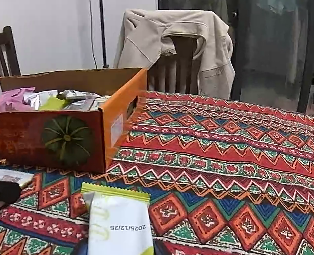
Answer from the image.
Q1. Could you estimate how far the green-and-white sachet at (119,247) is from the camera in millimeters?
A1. 120 mm

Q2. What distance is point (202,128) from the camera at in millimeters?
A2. 365 mm

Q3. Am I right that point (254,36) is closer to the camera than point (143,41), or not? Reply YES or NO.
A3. NO

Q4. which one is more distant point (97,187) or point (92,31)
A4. Point (92,31)

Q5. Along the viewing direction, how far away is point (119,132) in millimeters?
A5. 296 mm

